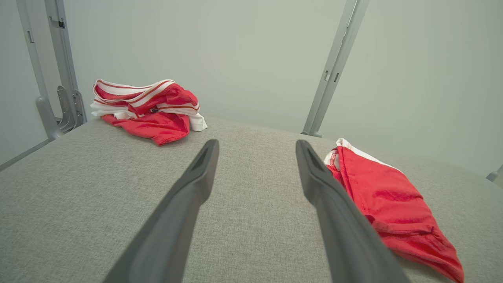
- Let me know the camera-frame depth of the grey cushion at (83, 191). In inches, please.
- About 8.9 in.
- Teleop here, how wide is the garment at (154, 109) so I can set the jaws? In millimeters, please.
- About 92 mm.
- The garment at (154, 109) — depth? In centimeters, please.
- About 36.5 cm.
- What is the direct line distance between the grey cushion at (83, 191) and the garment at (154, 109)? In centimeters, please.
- About 18.4 cm.
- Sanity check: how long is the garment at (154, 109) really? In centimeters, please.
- About 21.7 cm.
